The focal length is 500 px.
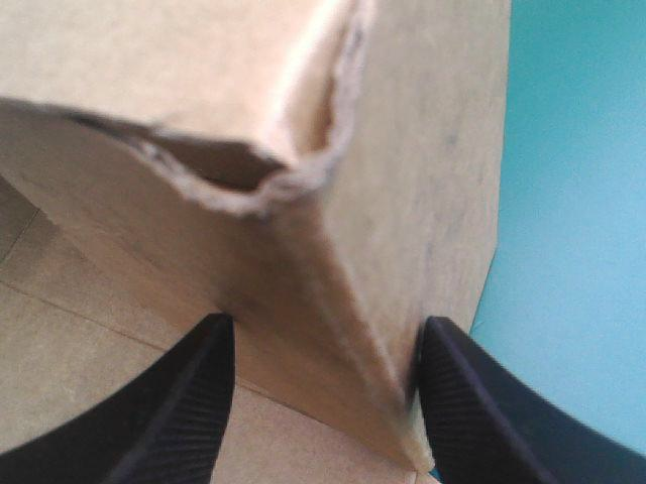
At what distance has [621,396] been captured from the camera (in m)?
0.192

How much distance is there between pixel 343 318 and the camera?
0.081 metres

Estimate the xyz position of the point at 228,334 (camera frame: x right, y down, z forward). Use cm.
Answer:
(-2.1, 2.6, 11.2)

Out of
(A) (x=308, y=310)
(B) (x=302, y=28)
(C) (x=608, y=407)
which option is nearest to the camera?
(B) (x=302, y=28)

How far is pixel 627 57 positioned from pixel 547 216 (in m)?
0.095

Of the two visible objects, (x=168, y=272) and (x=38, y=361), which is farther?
(x=38, y=361)

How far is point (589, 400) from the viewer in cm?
19.4

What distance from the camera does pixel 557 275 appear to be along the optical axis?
21.6 cm

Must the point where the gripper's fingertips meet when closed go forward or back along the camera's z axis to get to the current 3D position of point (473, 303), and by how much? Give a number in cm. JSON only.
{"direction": "forward", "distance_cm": 7.9}

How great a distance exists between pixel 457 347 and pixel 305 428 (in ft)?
0.440

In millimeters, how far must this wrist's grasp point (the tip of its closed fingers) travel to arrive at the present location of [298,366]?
14

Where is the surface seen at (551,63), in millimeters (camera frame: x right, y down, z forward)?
(119, -81, 262)

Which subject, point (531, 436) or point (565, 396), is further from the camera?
point (565, 396)

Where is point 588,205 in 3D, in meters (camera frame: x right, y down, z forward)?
(0.120, -0.006, 0.226)

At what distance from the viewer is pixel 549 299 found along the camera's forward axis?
213mm

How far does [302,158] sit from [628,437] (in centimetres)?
19.4

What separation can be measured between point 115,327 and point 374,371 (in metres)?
0.206

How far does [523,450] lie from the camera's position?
6.8cm

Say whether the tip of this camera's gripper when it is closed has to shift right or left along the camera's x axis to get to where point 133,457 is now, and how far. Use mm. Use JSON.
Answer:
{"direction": "left", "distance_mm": 25}

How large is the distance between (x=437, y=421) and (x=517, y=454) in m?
0.040

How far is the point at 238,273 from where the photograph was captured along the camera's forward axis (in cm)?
8.6

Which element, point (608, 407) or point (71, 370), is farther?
point (71, 370)

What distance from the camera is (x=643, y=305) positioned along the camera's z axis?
7.99 inches

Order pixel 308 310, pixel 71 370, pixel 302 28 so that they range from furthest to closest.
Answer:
1. pixel 71 370
2. pixel 308 310
3. pixel 302 28

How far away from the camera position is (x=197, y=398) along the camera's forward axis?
0.091 m

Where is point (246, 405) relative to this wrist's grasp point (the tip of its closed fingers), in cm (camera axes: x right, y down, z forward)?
(-3.5, 5.1, 10.1)
